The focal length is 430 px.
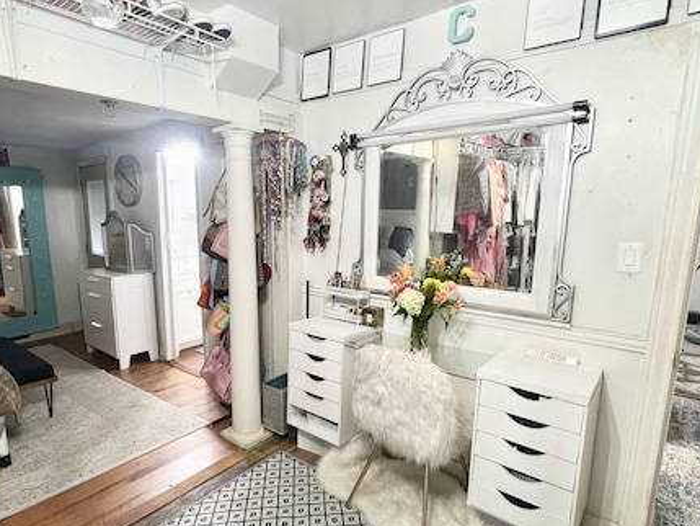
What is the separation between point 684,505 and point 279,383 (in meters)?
2.16

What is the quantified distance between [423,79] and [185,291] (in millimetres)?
2934

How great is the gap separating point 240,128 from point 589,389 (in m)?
2.01

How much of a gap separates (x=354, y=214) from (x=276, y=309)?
0.82 meters

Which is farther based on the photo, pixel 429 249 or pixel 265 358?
pixel 265 358

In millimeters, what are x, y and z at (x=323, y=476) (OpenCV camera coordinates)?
(-152, 1133, 2213)

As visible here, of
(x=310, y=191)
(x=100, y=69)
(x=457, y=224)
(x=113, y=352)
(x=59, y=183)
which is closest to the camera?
(x=100, y=69)

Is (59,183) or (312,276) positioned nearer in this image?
(312,276)

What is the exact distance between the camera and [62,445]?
7.63ft

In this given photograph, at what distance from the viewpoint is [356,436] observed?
2451mm

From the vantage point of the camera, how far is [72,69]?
5.08 ft

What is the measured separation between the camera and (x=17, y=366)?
2.45 meters

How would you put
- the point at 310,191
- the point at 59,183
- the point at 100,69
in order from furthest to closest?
the point at 59,183, the point at 310,191, the point at 100,69

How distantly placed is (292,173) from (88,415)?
84.3 inches

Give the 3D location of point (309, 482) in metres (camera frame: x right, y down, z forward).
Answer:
(-0.22, 1.15, 2.16)

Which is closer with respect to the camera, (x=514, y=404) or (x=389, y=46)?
(x=514, y=404)

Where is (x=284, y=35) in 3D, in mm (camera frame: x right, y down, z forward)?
(-374, -1232, 2360)

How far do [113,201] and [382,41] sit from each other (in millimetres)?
3112

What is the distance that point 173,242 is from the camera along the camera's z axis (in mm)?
3883

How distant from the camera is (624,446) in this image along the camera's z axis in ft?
6.26

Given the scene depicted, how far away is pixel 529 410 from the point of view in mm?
1724

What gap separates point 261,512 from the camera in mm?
1933

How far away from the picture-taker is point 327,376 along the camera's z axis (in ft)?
7.43
